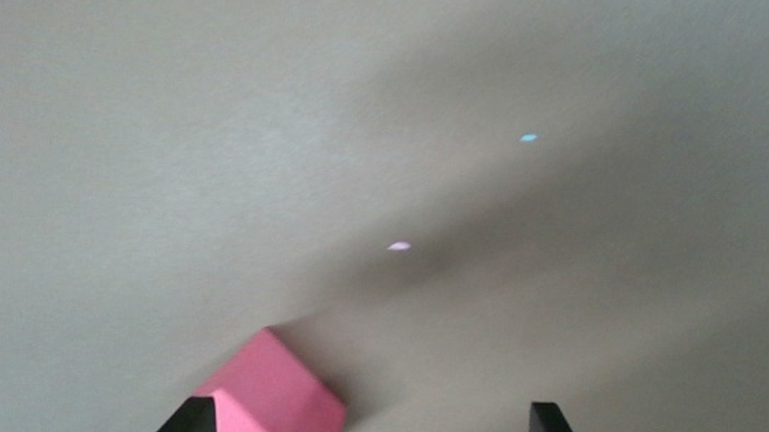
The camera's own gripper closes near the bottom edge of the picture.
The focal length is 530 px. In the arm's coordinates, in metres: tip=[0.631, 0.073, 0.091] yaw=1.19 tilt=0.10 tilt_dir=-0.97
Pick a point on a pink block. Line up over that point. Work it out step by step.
Pink block: pixel (279, 417)
Where the gripper would land: (396, 321)
Offset right in the picture ~ -0.046 m
Offset up in the picture ~ -0.027 m
Picture right, in the arm's axes = (cos(yaw), sin(yaw)) = (cos(1.19), sin(1.19)) = (0.372, 0.928)
Picture up, in the arm's axes = (-sin(yaw), cos(yaw)) = (-0.928, 0.372)
Move = offset right * picture right + offset up * picture up = -0.046 * (0.372, 0.928) + (-0.027) * (-0.928, 0.372) = (0.008, -0.053) m
Target = tip + move = (0.631, 0.073) + (0.008, -0.053) = (0.639, 0.020) m
Distance to move = sqrt(0.008**2 + (-0.053)**2) = 0.054 m
Lined up before the move (within 0.02 m)? 0.054 >= 0.02, so no
